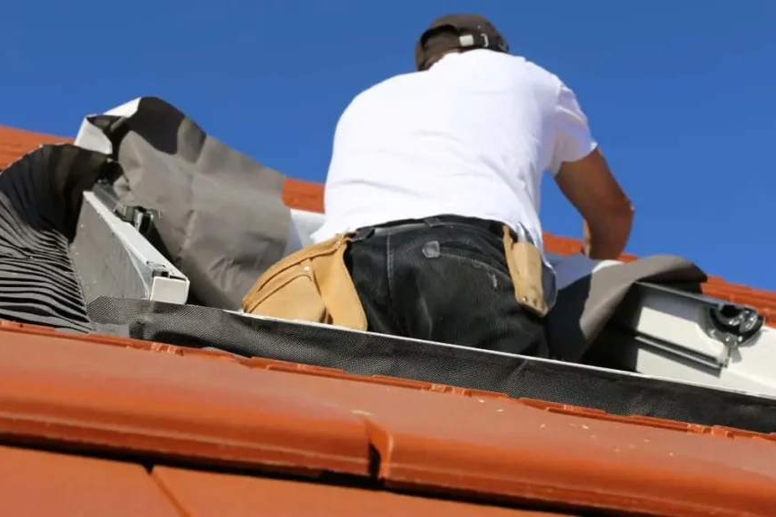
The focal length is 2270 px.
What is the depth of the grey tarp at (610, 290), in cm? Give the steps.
Edges: (549, 354), (698, 266)
Actual size ≈ 29.7 cm
Size in the image = √((698 - 549)² + (354 - 266)²) = 173 px
Distance from the camera = focal length · actual size / size in the image = 2270 · 29.7 / 173 = 389.7 cm
